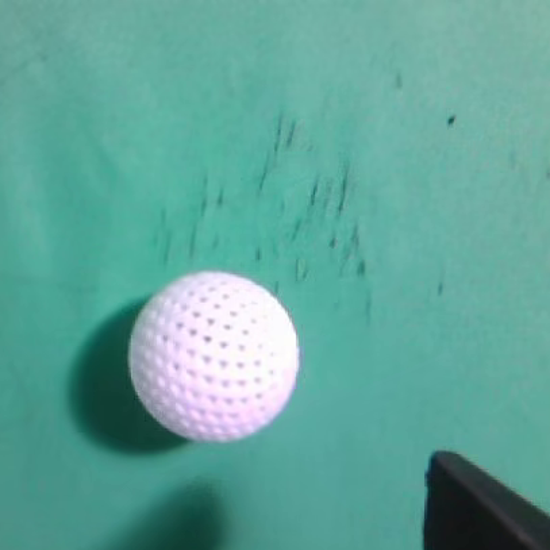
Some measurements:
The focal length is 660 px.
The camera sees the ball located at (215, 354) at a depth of 14.2 centimeters.
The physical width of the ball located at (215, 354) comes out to 3.9 centimeters.
